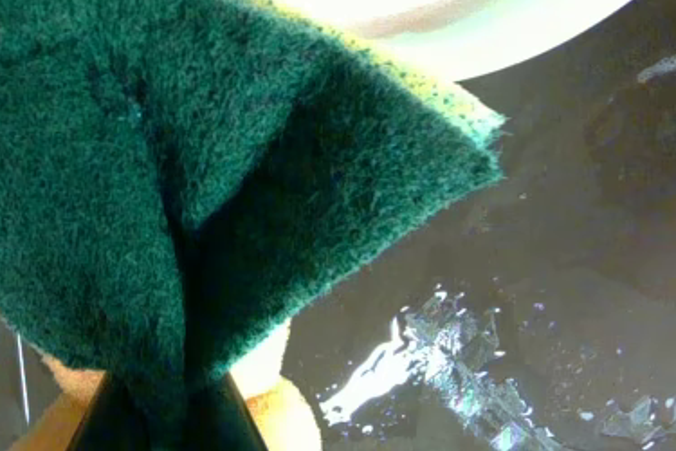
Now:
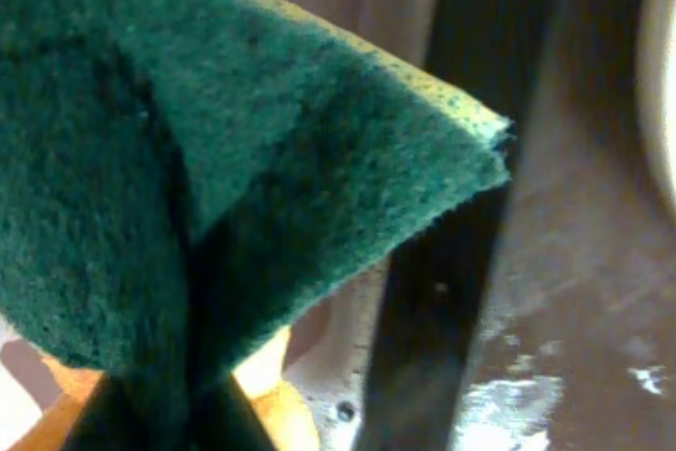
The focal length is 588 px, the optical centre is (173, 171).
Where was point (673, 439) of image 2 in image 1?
hidden
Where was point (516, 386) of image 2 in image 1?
hidden
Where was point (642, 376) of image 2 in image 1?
hidden
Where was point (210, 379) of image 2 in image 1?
on the gripper
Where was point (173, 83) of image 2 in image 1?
moved
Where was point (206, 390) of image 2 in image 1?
on the gripper
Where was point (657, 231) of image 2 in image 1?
out of view
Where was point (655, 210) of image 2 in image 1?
out of view
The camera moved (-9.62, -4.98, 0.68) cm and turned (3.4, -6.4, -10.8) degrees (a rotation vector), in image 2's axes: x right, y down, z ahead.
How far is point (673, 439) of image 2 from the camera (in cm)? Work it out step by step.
Match in image 1: hidden, so can't triangulate
Depth ≈ 15.9 cm
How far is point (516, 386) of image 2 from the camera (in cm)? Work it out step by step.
Match in image 1: hidden, so can't triangulate
Depth ≈ 15.5 cm
